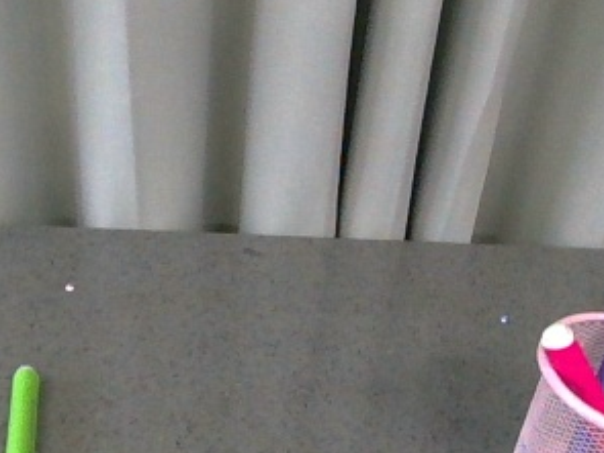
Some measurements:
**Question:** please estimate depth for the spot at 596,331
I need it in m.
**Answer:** about 0.441 m

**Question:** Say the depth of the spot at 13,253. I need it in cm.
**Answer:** about 60.9 cm

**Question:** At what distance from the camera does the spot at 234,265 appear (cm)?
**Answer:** about 62.4 cm

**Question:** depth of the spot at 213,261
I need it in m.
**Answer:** about 0.626 m

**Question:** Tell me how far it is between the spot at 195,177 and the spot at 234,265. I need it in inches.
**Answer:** about 3.2 in

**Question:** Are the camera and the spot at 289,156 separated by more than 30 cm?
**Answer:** yes

